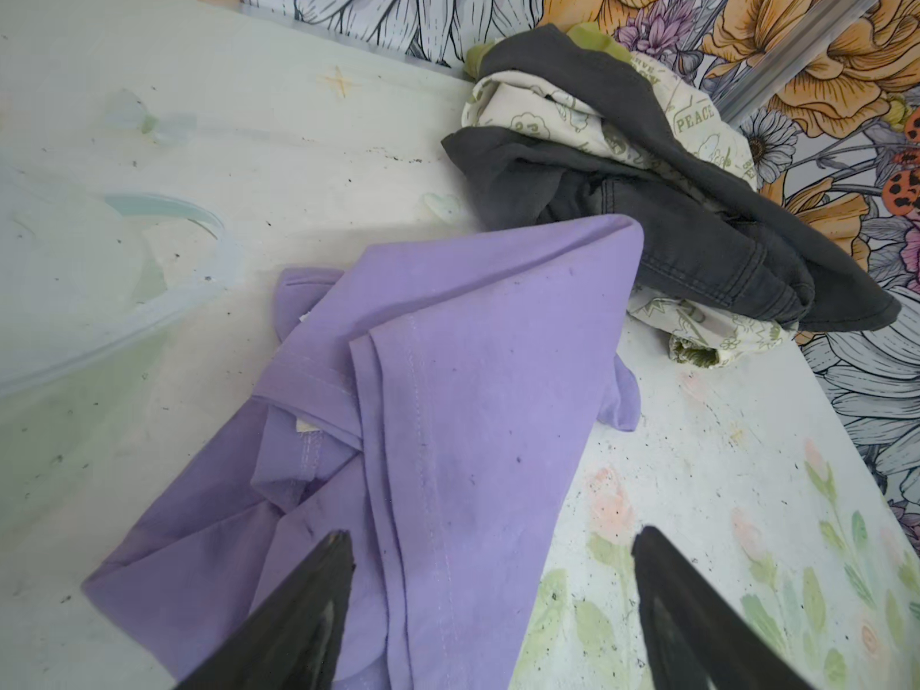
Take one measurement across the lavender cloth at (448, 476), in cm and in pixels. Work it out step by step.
Actual span ≈ 16.3 cm
Opposite edges: (271, 362), (549, 541)
Span in pixels = √((549 - 271)² + (541 - 362)²) = 331 px
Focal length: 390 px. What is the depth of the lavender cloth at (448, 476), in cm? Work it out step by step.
Depth = focal length · actual span / span in pixels = 390 · 16.3 / 331 = 19.2 cm
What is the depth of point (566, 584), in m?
0.248
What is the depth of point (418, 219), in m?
0.314
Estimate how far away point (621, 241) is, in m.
0.266
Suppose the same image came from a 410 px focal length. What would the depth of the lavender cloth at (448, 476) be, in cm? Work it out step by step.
Depth = focal length · actual span / span in pixels = 410 · 16.3 / 331 = 20.2 cm
